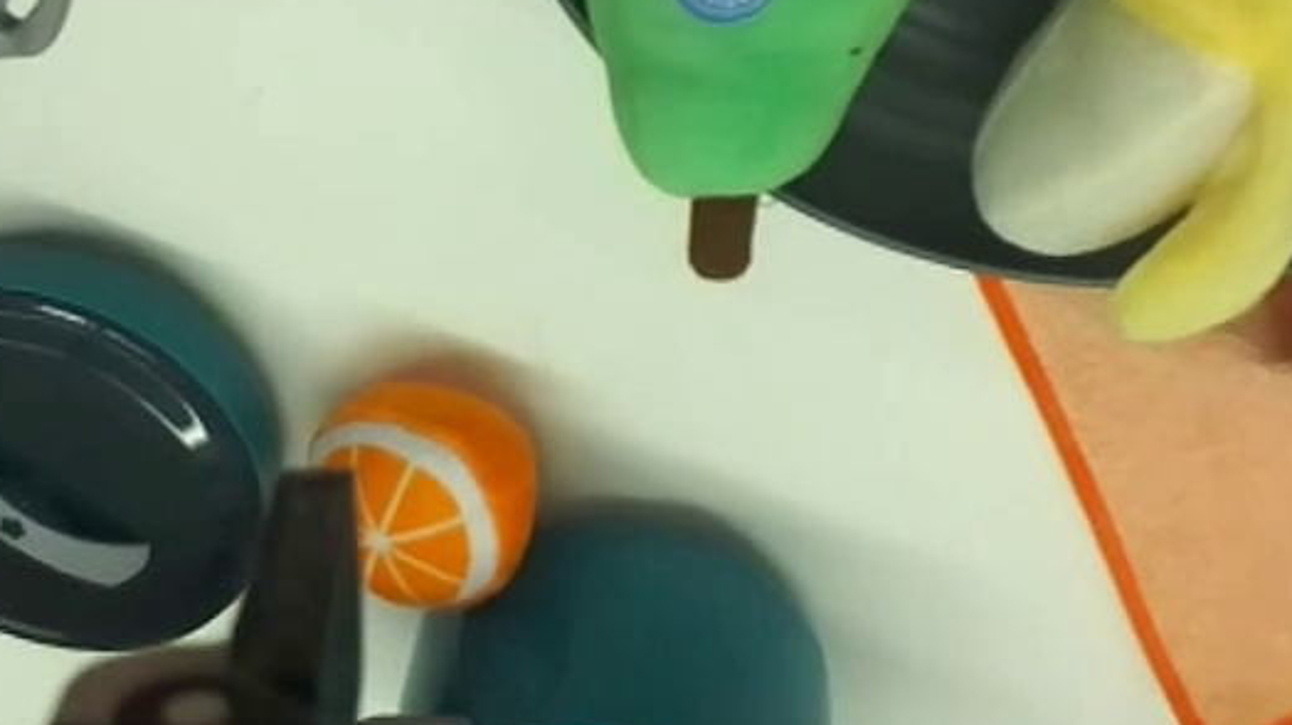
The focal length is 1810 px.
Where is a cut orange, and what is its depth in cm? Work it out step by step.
Position in the image: (427, 442)
Edge pixels: (392, 380), (483, 599)
Span in pixels = √((483 − 392)² + (599 − 380)²) = 237 px
Physical span ≈ 5.5 cm
Distance from the camera = focal length × physical span / span in pixels = 1810 × 5.5 / 237 = 42.0 cm
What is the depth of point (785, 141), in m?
0.321
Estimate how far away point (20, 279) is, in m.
0.419
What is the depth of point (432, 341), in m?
0.436
